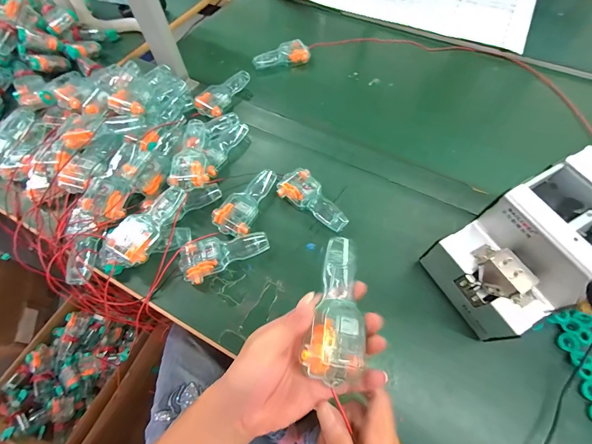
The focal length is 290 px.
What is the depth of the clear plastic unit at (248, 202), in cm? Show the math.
Opposite edges: (219, 230), (277, 176)
Actual span ~ 12.6 cm
Span in pixels = sqrt((277 - 219)**2 + (230 - 176)**2) = 79 px
Distance = focal length * actual span / span in pixels = 290 * 12.6 / 79 = 46.3 cm
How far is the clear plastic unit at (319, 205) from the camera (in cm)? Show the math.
Opposite edges: (281, 179), (349, 221)
Actual span ~ 12.7 cm
Span in pixels = sqrt((349 - 281)**2 + (221 - 179)**2) = 80 px
Distance = focal length * actual span / span in pixels = 290 * 12.7 / 80 = 46.0 cm
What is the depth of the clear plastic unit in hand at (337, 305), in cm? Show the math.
Opposite edges: (351, 241), (318, 380)
Actual span ~ 13.1 cm
Span in pixels = sqrt((351 - 318)**2 + (380 - 241)**2) = 143 px
Distance = focal length * actual span / span in pixels = 290 * 13.1 / 143 = 26.6 cm
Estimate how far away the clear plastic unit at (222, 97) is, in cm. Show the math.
Opposite edges: (198, 113), (249, 75)
Actual span ~ 12.3 cm
Span in pixels = sqrt((249 - 198)**2 + (113 - 75)**2) = 64 px
Distance = focal length * actual span / span in pixels = 290 * 12.3 / 64 = 55.7 cm
